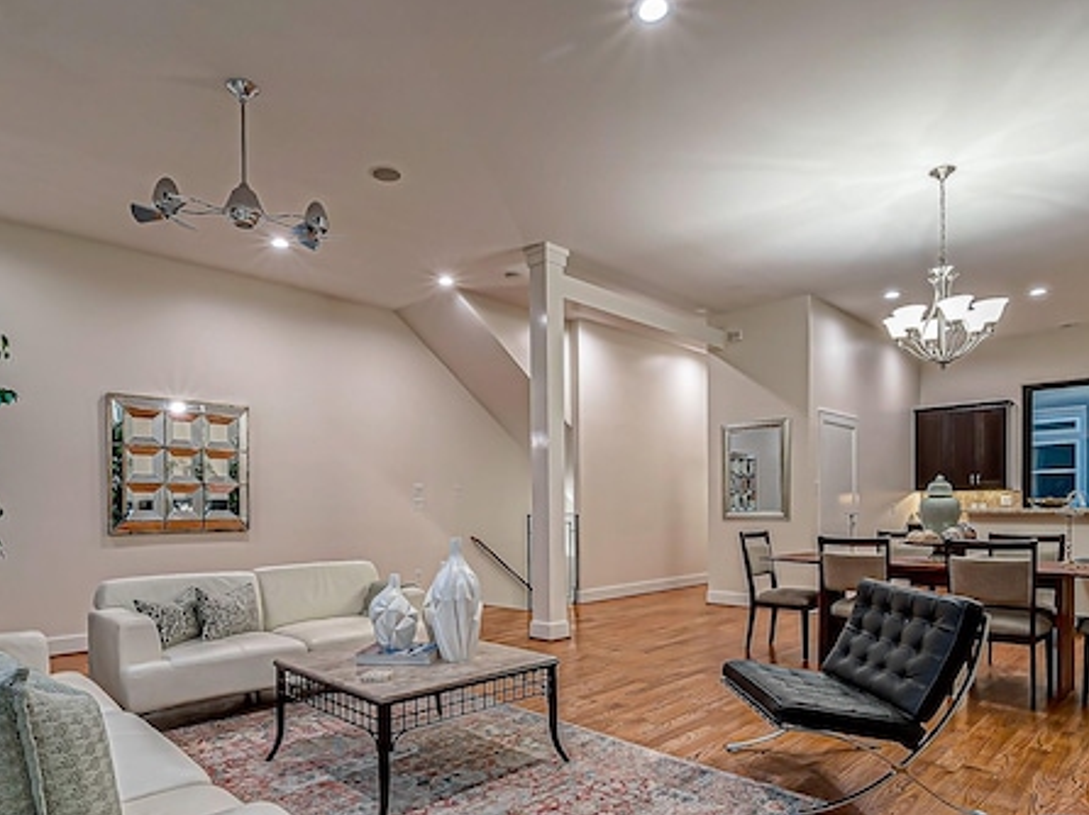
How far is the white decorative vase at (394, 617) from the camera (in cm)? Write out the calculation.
Opposite edges: (390, 574), (409, 650)
Actual size ~ 35.0 cm
Size in pixels = sqrt((409 - 390)**2 + (650 - 574)**2) = 78 px
Focal length ~ 710 px
Depth = focal length * actual size / size in pixels = 710 * 35.0 / 78 = 318.6 cm
